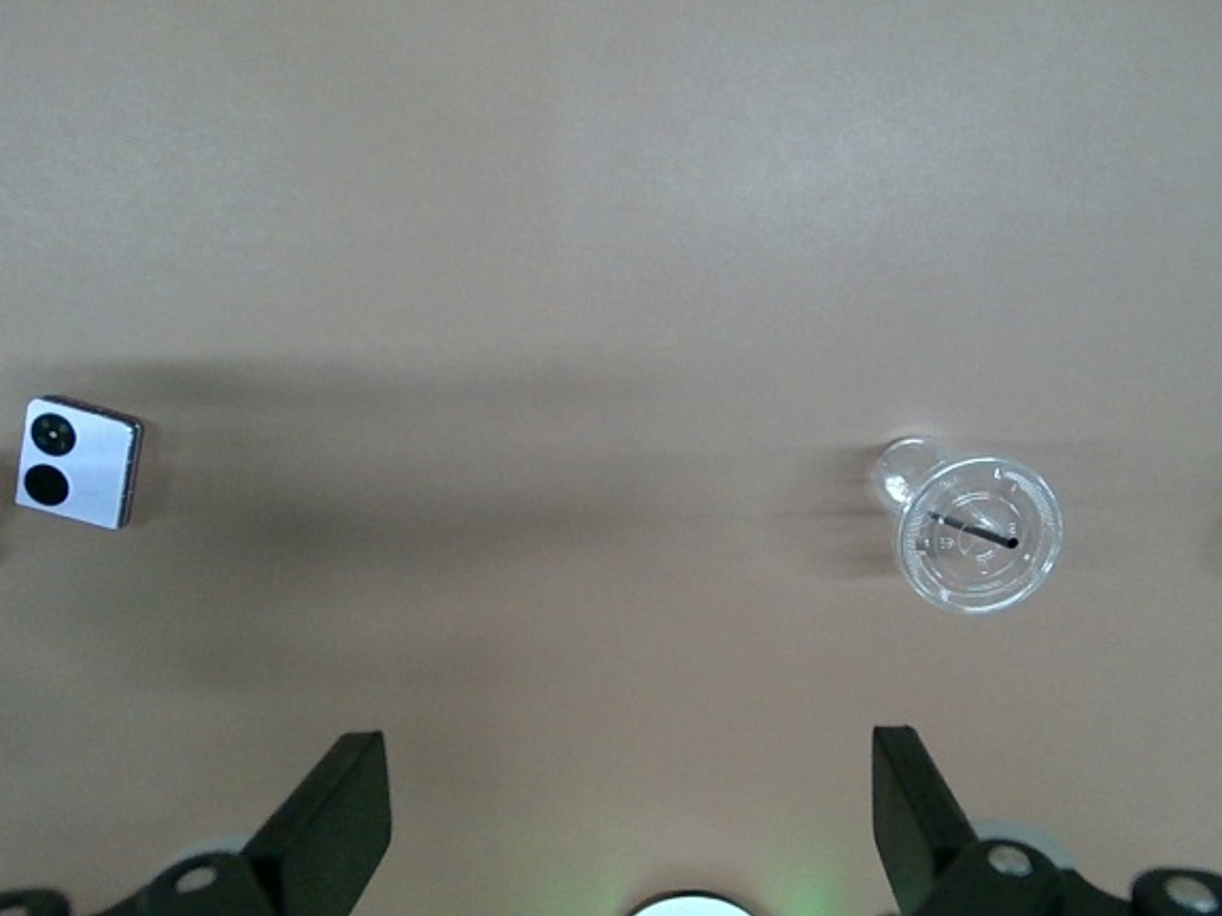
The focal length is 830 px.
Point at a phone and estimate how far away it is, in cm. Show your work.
Position in the image: (81, 449)
Edge pixels: (22, 452), (135, 471)
Apparent size = √((135 - 22)² + (471 - 452)²) = 115 px
Physical size ≈ 8.0 cm
Depth = focal length × physical size / apparent size = 830 × 8.0 / 115 = 57.7 cm
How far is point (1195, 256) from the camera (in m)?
0.588
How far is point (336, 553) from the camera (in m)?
0.629
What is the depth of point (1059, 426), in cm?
61.5
